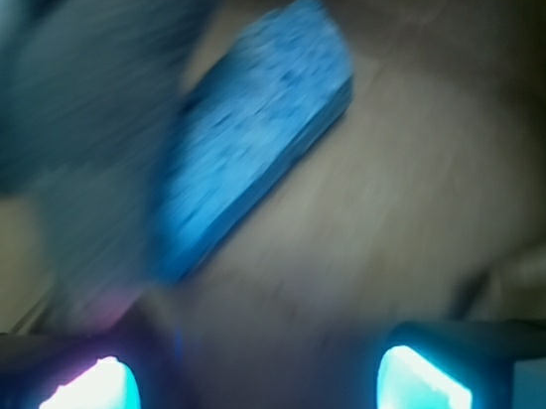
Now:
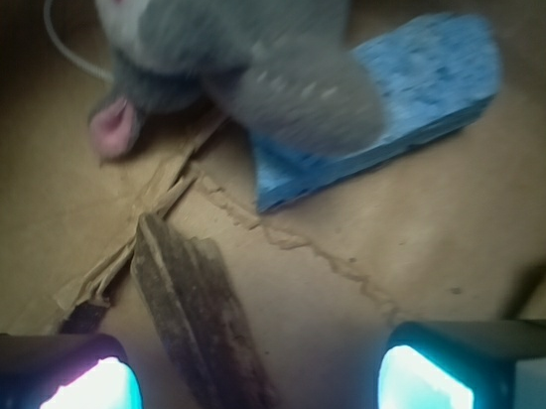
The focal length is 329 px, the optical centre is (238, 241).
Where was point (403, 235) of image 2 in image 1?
[332, 255]
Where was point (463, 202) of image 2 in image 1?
[392, 213]
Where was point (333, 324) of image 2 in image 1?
[268, 352]
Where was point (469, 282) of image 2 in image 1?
[405, 296]
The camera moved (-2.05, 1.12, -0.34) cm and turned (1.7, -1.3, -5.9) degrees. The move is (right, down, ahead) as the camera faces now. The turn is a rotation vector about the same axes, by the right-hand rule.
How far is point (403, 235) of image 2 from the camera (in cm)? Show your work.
Same point in image 1: (332, 255)
Lens distortion: small
Corrected for the turn = (332, 255) rotated by (-1.7, 1.3, 5.9) degrees = (338, 275)
Shift in x = 338 − 403 = -65 px
Pixels from centre = 338 − 238 = 100 px
Depth = (focal length × move right − pixels from centre × move ahead) / shift = (329 × (-2.05) − 100 × (-0.34)) / (-65) = (-674.45 − (-34)) / (-65) = -640.45 / (-65) = 9.9 cm
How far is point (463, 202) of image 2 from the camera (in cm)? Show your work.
Same point in image 1: (392, 213)
Lens distortion: too large to triangulate
Estimated depth ≈ 9.3 cm
